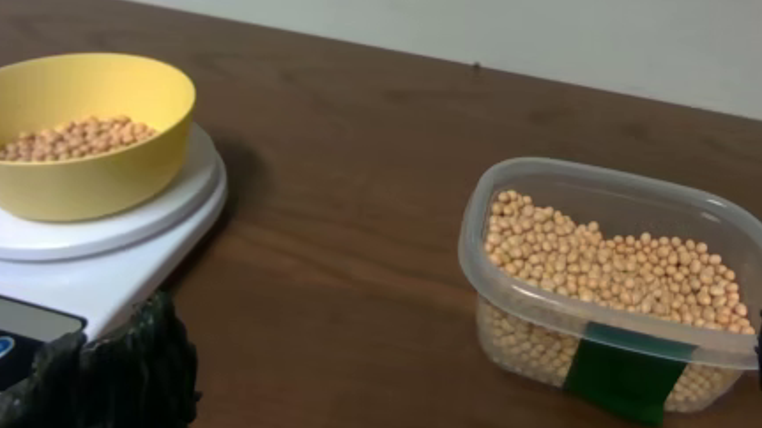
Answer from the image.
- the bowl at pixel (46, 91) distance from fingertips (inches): 13.8
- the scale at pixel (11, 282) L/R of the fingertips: left
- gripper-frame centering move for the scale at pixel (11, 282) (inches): left by 8.5, down by 4.1
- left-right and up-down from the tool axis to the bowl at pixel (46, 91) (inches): left by 9.7, down by 1.7
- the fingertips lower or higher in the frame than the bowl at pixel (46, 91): lower
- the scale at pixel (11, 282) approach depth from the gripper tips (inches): 5.8
